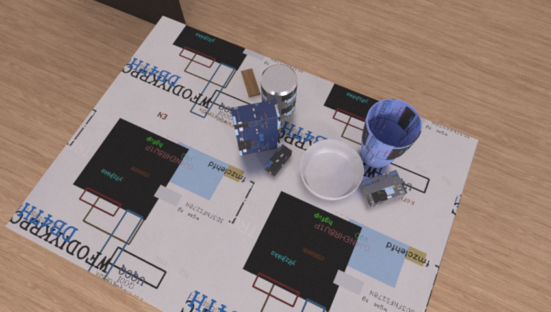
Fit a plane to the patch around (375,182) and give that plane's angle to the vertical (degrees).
90 degrees
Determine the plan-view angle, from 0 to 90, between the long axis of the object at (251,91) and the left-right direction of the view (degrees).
73 degrees
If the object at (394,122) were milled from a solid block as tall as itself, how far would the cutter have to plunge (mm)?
137 millimeters
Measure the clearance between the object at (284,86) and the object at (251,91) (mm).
14 millimeters
